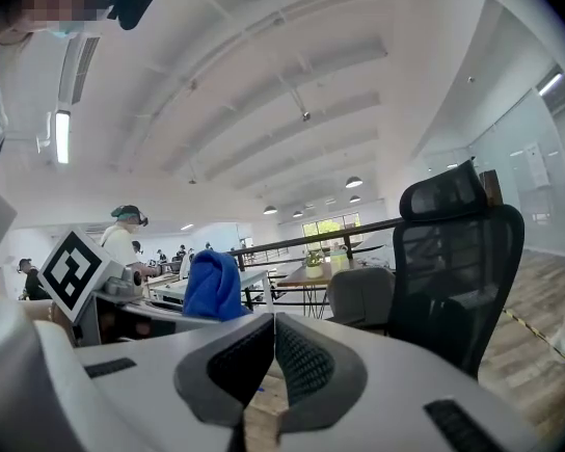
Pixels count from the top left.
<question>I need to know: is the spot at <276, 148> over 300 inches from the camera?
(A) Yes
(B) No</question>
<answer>(B) No</answer>
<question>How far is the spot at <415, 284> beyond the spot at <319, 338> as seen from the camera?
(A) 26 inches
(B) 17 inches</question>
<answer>(B) 17 inches</answer>
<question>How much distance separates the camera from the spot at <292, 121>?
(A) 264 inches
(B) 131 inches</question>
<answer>(B) 131 inches</answer>
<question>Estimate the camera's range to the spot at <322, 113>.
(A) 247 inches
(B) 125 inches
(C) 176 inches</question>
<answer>(B) 125 inches</answer>
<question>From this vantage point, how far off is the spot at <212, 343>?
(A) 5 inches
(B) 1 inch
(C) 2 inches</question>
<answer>(C) 2 inches</answer>
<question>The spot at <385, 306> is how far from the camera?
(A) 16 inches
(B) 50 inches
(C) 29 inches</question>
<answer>(C) 29 inches</answer>
